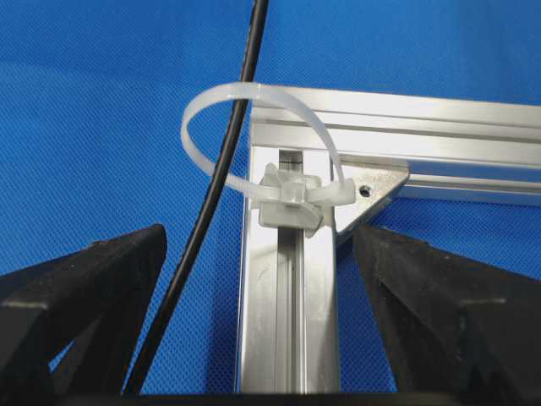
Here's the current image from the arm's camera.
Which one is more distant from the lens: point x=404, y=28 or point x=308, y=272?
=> Point x=404, y=28.
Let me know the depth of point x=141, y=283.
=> 5.2 in.
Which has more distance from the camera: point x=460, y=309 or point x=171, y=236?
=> Point x=171, y=236.
